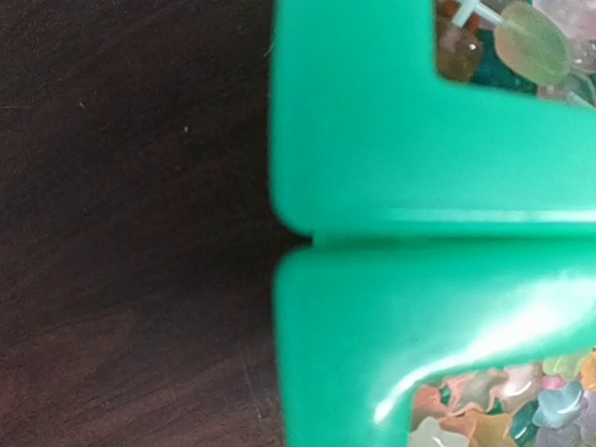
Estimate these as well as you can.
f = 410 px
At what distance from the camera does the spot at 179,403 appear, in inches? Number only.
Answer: 6.3
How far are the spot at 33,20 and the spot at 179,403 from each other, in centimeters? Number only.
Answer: 17.2
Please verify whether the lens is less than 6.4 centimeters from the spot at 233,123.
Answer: no
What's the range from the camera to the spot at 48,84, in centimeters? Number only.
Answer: 14.0
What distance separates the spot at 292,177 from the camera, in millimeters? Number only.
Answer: 45
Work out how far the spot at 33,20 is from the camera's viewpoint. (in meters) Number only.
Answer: 0.136
